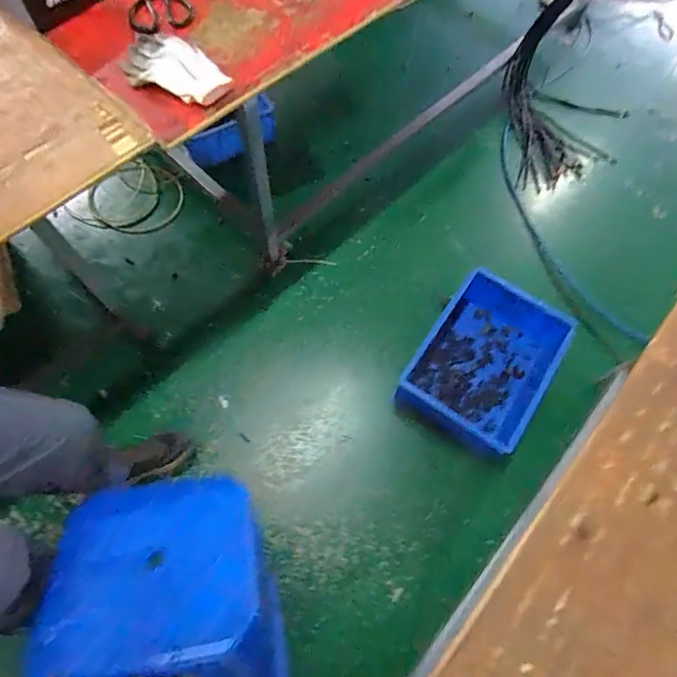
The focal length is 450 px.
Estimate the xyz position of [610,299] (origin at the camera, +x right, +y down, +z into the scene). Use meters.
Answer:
(0.973, -0.139, 1.607)

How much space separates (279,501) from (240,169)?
3.553 ft

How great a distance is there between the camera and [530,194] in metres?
1.80

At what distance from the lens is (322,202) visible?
162.9 cm

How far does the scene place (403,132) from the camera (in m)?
1.70

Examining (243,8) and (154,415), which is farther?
(154,415)

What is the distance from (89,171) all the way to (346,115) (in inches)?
50.25

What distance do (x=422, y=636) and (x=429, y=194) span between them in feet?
4.97

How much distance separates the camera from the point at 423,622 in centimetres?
120.1

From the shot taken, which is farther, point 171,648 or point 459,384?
point 459,384

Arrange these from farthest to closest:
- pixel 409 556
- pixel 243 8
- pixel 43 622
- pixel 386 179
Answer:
1. pixel 386 179
2. pixel 409 556
3. pixel 243 8
4. pixel 43 622

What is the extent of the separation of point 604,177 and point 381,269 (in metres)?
1.00

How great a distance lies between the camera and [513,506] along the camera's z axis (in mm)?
1295

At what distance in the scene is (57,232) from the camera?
155.1 centimetres

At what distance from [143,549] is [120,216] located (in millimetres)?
1243

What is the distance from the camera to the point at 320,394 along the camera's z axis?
4.759 ft

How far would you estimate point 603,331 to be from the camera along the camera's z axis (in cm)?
156.3

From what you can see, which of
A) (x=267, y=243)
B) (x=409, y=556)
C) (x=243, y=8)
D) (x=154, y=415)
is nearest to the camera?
(x=243, y=8)

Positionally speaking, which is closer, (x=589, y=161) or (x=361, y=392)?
(x=361, y=392)

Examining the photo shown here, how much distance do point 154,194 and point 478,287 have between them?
1.19m

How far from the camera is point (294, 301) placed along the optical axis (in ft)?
5.06

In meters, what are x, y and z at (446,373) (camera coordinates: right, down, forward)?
(0.352, 0.114, 1.459)

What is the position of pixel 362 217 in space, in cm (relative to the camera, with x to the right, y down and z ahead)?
(9.0, -45.9, 169.9)
